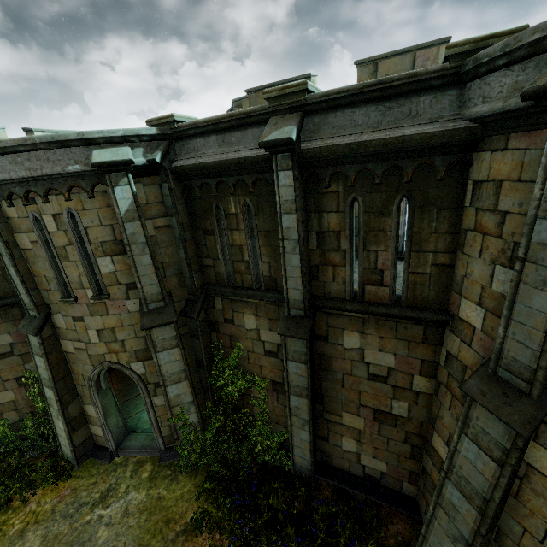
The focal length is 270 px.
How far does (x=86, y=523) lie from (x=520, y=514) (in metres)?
10.9

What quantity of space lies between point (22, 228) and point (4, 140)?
2388mm

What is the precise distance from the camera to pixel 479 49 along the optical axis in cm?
403

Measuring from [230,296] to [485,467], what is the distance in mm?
6672

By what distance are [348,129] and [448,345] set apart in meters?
4.99

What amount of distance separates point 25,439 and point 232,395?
8824mm

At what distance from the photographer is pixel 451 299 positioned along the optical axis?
225 inches

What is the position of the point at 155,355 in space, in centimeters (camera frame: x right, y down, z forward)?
(-353, 245, 821)

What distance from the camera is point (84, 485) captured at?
9164mm

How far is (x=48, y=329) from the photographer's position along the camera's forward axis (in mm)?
8617

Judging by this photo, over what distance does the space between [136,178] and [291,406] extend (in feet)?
25.1

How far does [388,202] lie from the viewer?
562 centimetres

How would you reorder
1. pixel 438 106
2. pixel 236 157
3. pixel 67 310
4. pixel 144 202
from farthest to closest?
pixel 67 310 > pixel 144 202 > pixel 236 157 > pixel 438 106

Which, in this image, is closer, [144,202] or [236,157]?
[236,157]

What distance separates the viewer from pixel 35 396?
412 inches

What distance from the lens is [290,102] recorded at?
17.8ft

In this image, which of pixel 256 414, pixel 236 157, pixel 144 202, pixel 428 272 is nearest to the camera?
pixel 428 272

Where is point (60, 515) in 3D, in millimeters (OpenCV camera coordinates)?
(-6506, 7392, 8344)

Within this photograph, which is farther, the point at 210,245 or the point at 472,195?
the point at 210,245

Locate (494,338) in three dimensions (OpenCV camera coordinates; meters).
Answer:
(3.83, 1.12, 4.75)

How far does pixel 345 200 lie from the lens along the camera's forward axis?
19.6ft

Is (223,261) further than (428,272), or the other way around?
(223,261)

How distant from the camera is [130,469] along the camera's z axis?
9.56 metres
